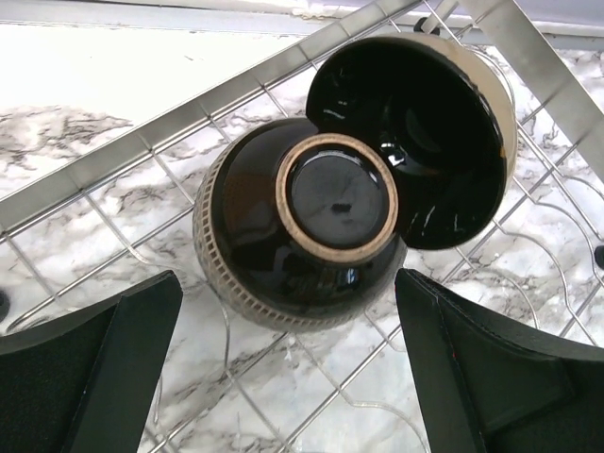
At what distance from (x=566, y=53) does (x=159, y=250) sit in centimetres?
44.2

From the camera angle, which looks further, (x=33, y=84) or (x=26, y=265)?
(x=33, y=84)

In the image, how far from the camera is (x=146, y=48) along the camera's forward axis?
255mm

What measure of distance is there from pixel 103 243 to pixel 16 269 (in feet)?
0.150

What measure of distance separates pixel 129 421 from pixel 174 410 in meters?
0.119

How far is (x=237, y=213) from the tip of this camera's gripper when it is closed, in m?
0.033

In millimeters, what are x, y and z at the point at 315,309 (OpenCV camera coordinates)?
(4, 33, 159)

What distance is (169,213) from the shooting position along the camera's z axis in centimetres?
23.5

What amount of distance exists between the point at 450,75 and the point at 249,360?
189mm

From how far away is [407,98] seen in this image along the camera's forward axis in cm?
17.2

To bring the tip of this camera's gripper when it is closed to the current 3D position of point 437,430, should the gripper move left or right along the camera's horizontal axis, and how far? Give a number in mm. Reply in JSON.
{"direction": "right", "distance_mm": 46}

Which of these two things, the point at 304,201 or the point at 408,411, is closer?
the point at 304,201

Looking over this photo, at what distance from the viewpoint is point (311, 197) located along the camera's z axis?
0.476 ft

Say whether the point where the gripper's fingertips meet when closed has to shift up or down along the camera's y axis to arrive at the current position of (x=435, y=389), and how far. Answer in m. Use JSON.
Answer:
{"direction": "down", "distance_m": 0.028}

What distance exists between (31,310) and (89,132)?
0.364 feet

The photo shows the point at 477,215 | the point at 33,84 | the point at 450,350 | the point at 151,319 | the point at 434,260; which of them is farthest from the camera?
the point at 434,260

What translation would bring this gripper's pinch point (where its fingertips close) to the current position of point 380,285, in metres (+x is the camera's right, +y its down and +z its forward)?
(0.042, 0.006, 0.020)

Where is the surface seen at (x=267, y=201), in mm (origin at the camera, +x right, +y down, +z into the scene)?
(-15, -12, 143)

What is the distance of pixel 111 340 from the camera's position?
9.6 centimetres

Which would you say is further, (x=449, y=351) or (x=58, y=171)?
(x=58, y=171)

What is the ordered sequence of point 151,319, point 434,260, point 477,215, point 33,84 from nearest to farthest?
point 151,319 → point 477,215 → point 33,84 → point 434,260

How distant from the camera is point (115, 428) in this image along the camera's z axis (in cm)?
9.8

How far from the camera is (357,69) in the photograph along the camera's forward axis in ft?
0.561

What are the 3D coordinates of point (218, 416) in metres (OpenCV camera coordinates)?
(-0.051, 0.109, 0.217)

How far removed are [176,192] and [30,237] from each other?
85mm

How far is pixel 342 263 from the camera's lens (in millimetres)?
145

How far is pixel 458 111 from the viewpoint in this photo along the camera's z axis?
151 millimetres
